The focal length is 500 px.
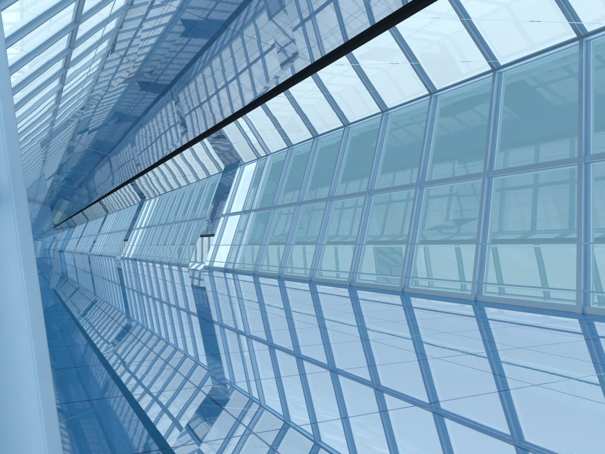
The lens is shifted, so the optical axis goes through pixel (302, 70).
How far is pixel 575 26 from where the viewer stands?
8161 millimetres

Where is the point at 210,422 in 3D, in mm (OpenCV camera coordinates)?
(-476, 1821, 2594)

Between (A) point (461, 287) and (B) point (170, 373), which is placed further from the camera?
(A) point (461, 287)

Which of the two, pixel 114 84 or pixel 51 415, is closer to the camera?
pixel 51 415

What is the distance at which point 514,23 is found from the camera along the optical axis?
24.1 feet

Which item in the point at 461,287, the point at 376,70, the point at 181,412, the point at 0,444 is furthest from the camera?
the point at 461,287

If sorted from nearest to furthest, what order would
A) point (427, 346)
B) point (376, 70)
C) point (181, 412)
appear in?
point (181, 412) < point (427, 346) < point (376, 70)

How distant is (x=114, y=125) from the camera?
1348cm

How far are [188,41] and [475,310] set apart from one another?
5.88m

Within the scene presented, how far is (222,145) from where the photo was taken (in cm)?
1517

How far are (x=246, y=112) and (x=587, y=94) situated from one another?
6526 millimetres

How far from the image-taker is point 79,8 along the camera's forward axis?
7.51m

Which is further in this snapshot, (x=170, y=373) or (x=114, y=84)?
(x=114, y=84)

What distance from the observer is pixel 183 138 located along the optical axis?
13385mm

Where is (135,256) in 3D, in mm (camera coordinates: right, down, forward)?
(-11862, 13156, 35550)

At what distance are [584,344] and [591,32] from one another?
5.76 metres

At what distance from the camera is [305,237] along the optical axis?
37336 mm

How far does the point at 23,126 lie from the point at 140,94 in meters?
7.30

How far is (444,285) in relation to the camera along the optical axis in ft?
139

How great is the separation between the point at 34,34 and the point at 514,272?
1891 inches

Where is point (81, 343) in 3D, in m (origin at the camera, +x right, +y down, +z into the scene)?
(-2.07, 2.55, 4.68)

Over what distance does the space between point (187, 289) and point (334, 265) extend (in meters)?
28.8

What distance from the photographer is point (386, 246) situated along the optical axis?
40360 millimetres
